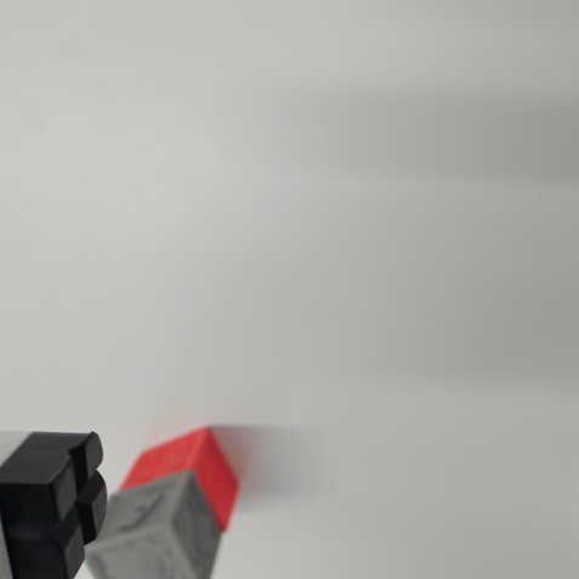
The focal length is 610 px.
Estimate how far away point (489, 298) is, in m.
0.411
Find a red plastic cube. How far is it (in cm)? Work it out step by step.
Position in the image: (197, 452)
Opposite edges: (146, 450), (237, 487)
Span in pixels = sqrt((237 - 146)**2 + (487 - 450)**2) = 98 px
Real span ~ 6.8 cm
Distance = focal length * real span / span in pixels = 610 * 6.8 / 98 = 42.3 cm
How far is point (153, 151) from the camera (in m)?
0.380
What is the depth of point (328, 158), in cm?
38.4
